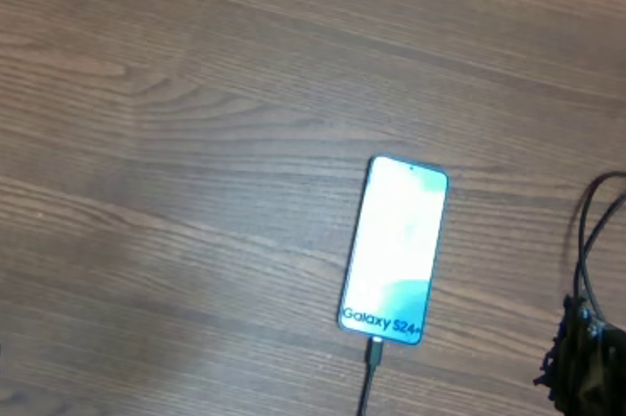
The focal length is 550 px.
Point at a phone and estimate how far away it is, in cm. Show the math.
Pixel: (408, 186)
Edge pixels: (378, 336), (412, 163)
Size in the image = √((412 − 378)² + (336 − 163)²) = 176 px
True size ≈ 15.6 cm
Distance from the camera = focal length × true size ÷ size in the image = 550 × 15.6 ÷ 176 = 48.8 cm
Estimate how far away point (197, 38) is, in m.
0.512
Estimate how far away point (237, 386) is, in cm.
45.7
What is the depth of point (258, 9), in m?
0.525
